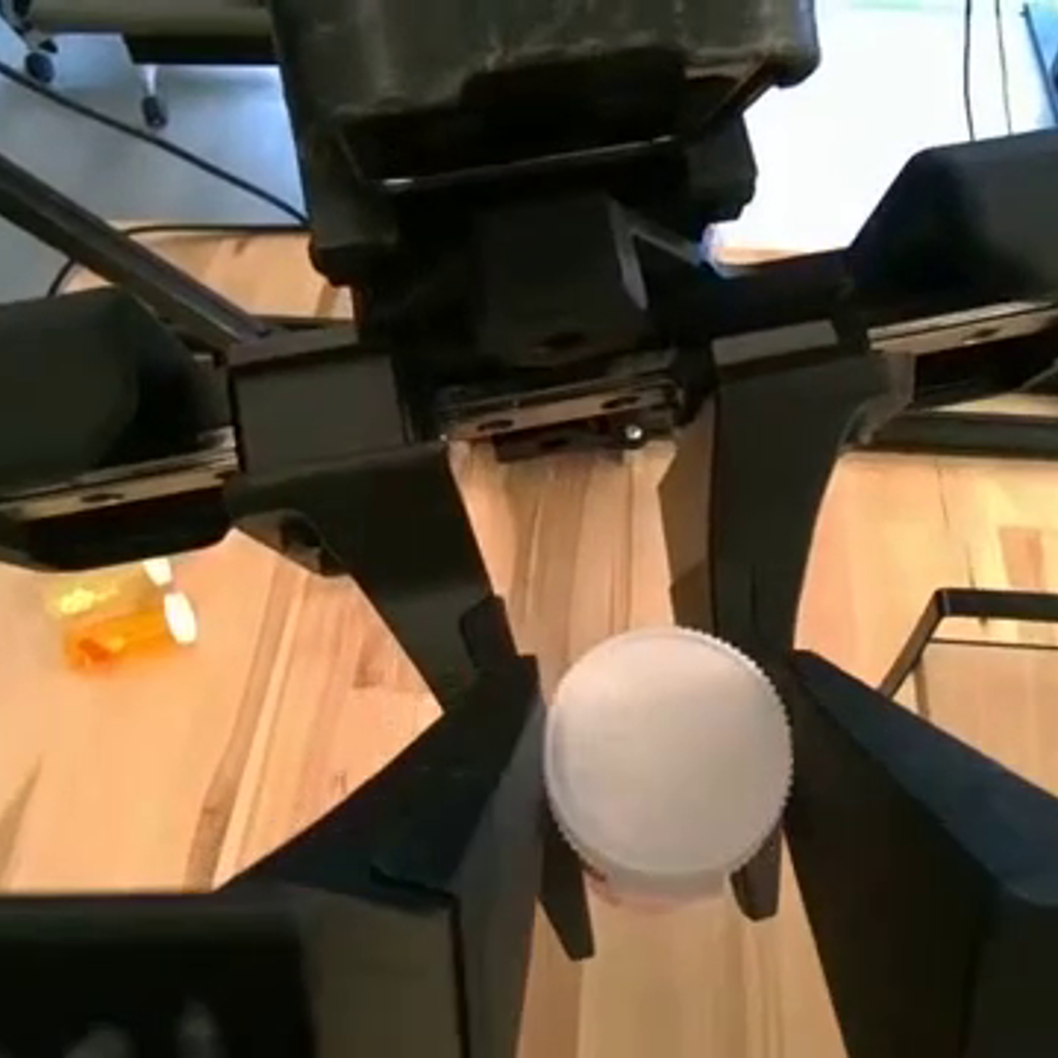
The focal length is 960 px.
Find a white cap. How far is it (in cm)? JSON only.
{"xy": [668, 747], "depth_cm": 9.5}
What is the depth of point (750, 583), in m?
0.133
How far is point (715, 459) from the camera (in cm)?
13.1
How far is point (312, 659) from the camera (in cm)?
50.8
